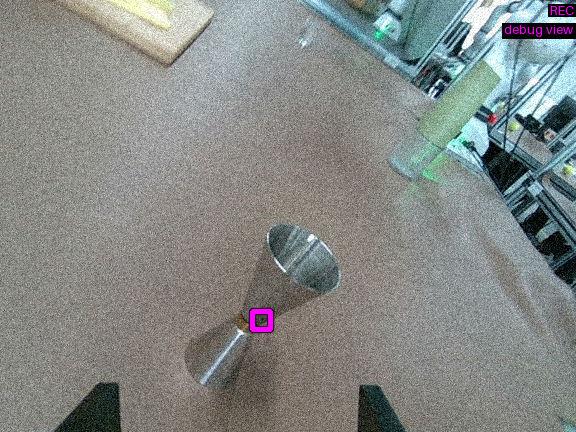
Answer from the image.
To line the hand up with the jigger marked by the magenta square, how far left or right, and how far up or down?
right by 0.3 inches, up by 0.3 inches
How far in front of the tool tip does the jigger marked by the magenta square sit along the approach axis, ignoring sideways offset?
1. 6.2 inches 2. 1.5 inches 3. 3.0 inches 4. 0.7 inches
3. 3.0 inches
